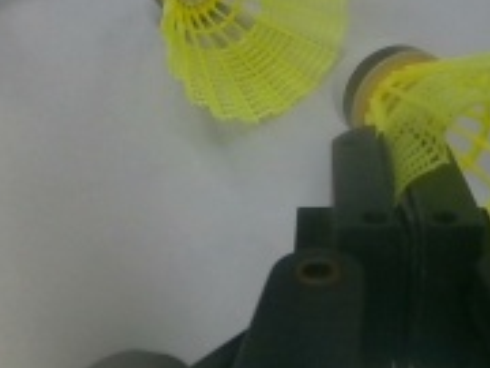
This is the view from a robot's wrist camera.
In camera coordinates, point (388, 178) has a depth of 9.2 cm.
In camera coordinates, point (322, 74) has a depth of 20.6 cm.
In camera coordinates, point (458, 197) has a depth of 8.3 cm.
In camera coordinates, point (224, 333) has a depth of 17.1 cm.
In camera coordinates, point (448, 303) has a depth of 7.7 cm.
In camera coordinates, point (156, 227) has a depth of 19.5 cm.
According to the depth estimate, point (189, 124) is 21.2 cm from the camera.
